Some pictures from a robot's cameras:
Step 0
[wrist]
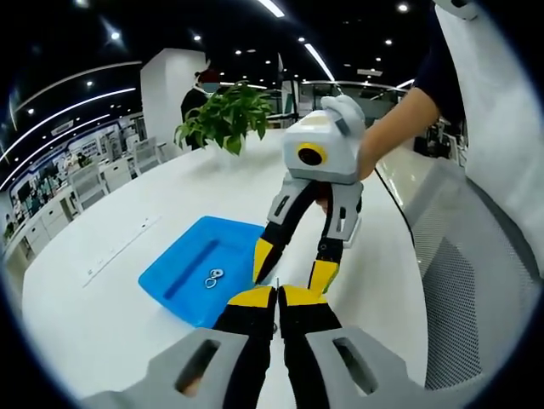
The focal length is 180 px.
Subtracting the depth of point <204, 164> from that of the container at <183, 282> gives -58 centimetres.
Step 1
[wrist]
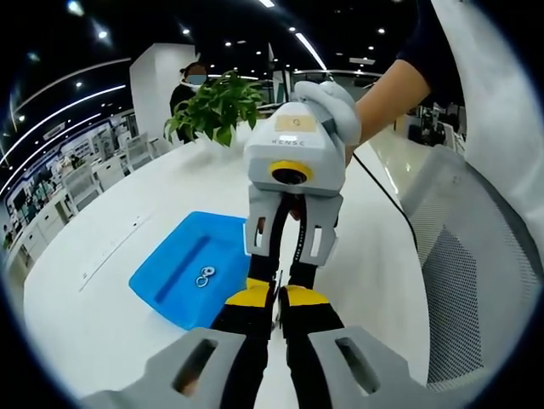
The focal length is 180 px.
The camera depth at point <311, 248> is 15 centimetres.
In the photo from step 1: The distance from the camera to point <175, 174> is 60 centimetres.
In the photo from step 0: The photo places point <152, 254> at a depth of 29 centimetres.
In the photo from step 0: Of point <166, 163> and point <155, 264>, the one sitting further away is point <166, 163>.
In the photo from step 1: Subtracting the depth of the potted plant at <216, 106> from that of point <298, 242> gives -35 centimetres.
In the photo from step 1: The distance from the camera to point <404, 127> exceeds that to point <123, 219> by 350 centimetres.
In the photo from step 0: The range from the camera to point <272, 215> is 20 centimetres.
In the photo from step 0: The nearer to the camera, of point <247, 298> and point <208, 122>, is point <247, 298>.
